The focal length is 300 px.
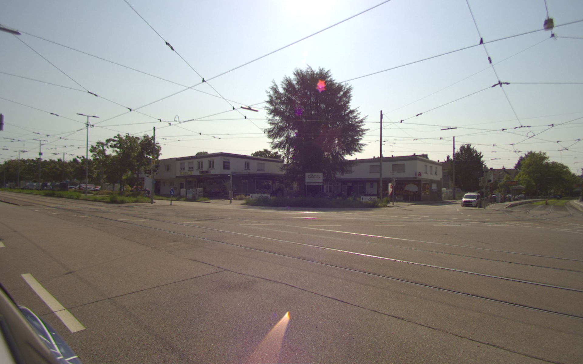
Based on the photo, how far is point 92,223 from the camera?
11987 mm

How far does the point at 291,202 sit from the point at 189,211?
528 inches

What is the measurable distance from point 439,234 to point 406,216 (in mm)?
8188

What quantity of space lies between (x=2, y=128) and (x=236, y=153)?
3020 cm

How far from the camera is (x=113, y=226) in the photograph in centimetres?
1120

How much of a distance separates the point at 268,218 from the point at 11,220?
10.8 metres

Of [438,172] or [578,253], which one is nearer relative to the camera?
[578,253]

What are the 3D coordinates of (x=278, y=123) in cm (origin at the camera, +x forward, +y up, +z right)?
(4585, 854, -125)

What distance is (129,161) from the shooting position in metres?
50.7

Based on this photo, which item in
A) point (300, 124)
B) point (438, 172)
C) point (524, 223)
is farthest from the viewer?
point (438, 172)

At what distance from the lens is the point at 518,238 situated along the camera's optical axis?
9452 mm

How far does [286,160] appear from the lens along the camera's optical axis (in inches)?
1854

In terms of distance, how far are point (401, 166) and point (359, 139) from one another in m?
9.51

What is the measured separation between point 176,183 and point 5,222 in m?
49.3

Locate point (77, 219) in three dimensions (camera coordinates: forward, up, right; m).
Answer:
(13.39, -1.65, -9.25)

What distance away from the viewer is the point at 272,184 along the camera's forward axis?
163ft

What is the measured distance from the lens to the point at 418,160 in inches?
1910

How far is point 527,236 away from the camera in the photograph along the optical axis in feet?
32.6

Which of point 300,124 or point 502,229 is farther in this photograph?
point 300,124

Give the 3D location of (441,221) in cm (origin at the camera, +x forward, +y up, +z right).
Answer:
(1477, -195, 756)

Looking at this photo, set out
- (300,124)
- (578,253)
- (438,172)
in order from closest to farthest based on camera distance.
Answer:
(578,253)
(300,124)
(438,172)

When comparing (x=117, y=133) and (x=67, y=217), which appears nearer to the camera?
(x=67, y=217)

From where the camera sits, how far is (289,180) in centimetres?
5198
